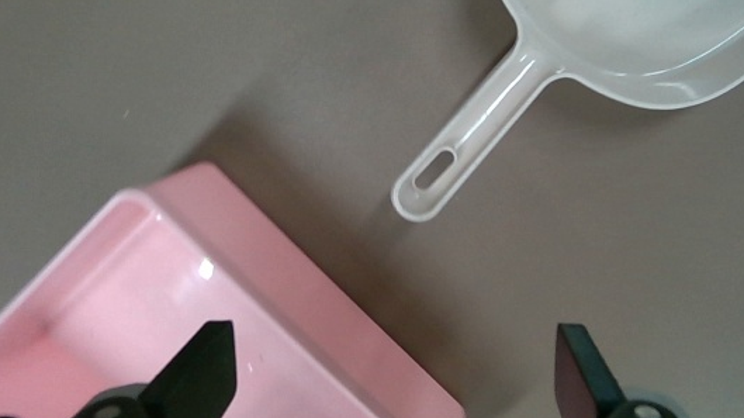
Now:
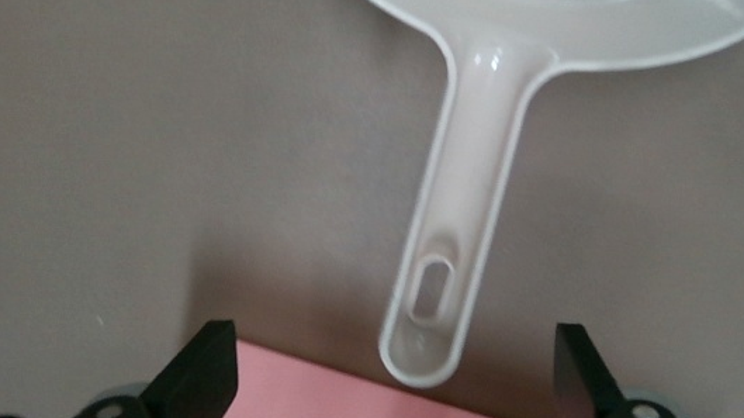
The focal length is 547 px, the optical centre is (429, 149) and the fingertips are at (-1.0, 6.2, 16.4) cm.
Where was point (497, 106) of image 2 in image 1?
[525, 83]
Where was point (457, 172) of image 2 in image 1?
[484, 110]
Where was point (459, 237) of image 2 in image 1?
[465, 148]
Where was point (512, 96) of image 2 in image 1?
[537, 80]
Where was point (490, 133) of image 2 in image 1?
[513, 97]
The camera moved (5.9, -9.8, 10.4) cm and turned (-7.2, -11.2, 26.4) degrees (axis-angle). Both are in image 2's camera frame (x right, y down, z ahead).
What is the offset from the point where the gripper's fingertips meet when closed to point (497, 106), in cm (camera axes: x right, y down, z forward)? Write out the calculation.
In image 1: (525, 83)
Lens distortion: small
With the camera's turn undone = (525, 83) rotated by (7.2, 11.2, -26.4) degrees = (581, -56)
Disparity in y = -56 − 106 = -162 px
Pixels from centre = -56 − 149 = -205 px
Depth = (focal length × move down − pixels from centre × move ahead) / disparity = (547 × (-9.8) − (-205) × 10.4) / (-162) = (-5360.6 − (-2132)) / (-162) = -3228.6 / (-162) = 19.9 cm
Right of the camera = (x − centre x) × depth / focal length = (497 − 429) × 19.9 / 547 = 2.5 cm
Down from the camera = (y − centre y) × depth / focal length = (106 − 149) × 19.9 / 547 = -1.6 cm
Offset = (right, down, depth) − fingertips = (2.5, -1.6, 19.9) − (-1.0, 6.2, 16.4) = (3.5, -7.8, 3.5) cm
Would the fingertips close on that exact spot? no
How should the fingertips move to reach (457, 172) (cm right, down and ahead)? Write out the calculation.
In image 1: (484, 110)
Lens distortion: small
With the camera's turn undone = (484, 110) rotated by (7.2, 11.2, -26.4) degrees = (553, -7)
Disparity in y = -7 − 172 = -179 px
Pixels from centre = -7 − 149 = -156 px
Depth = (focal length × move down − pixels from centre × move ahead) / disparity = (547 × (-9.8) − (-156) × 10.4) / (-179) = (-5360.6 − (-1622.4)) / (-179) = -3738.2 / (-179) = 20.9 cm
Right of the camera = (x − centre x) × depth / focal length = (457 − 429) × 20.9 / 547 = 1.1 cm
Down from the camera = (y − centre y) × depth / focal length = (172 − 149) × 20.9 / 547 = 0.9 cm
Offset = (right, down, depth) − fingertips = (1.1, 0.9, 20.9) − (-1.0, 6.2, 16.4) = (2.1, -5.3, 4.5) cm
Would the fingertips close on that exact spot? no
